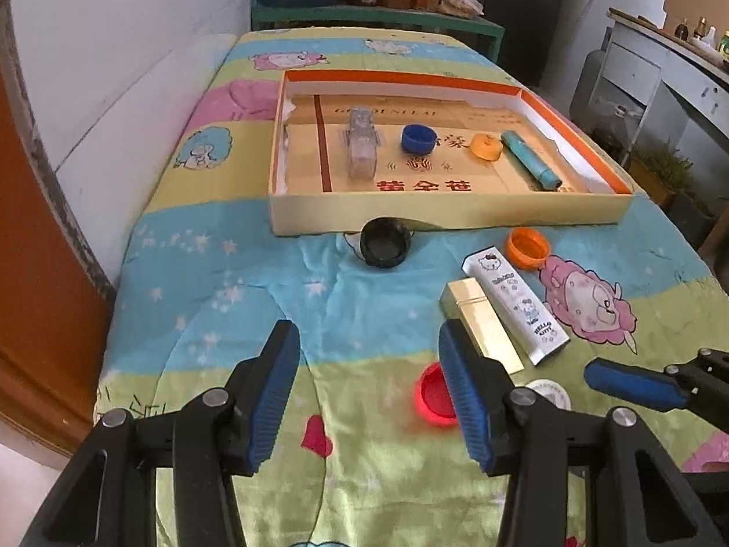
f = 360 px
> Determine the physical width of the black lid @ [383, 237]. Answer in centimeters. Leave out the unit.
3.0
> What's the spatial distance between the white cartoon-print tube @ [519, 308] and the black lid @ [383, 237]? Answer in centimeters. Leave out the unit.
8.9
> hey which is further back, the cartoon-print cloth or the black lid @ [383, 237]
black lid
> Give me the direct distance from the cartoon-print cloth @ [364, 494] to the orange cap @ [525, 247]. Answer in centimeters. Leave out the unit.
18.5
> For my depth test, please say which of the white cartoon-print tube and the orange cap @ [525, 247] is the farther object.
orange cap
